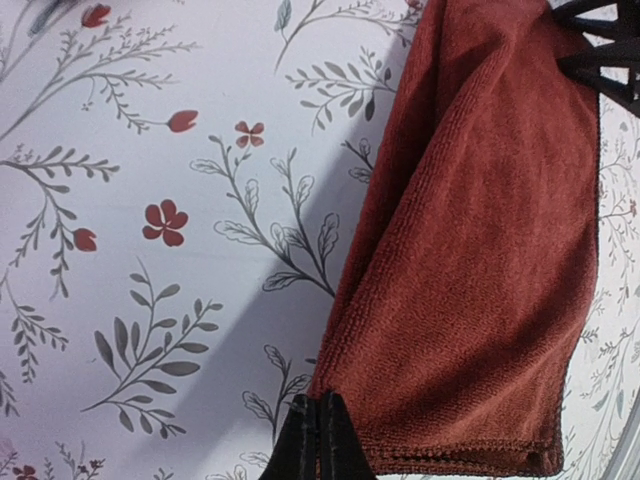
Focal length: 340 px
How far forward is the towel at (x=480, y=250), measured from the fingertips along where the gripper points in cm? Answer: About 5.2 cm.
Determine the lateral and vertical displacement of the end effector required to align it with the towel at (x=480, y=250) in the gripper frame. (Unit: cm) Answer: Right 6.7 cm and up 2.6 cm.
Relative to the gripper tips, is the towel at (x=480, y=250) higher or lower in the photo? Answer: Higher.
